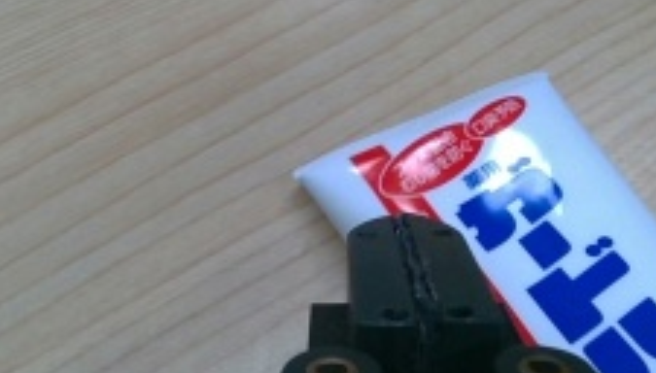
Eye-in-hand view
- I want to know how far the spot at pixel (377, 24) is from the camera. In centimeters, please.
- ~16.3 centimeters.
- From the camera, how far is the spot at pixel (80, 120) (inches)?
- ~6.0 inches.
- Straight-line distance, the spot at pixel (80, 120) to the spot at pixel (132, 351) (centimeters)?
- ~6.0 centimeters.
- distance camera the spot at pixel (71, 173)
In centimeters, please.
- ~14.6 centimeters.
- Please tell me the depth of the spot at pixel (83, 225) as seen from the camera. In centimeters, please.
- ~13.9 centimeters.
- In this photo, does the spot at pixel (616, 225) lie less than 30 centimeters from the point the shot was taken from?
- Yes.
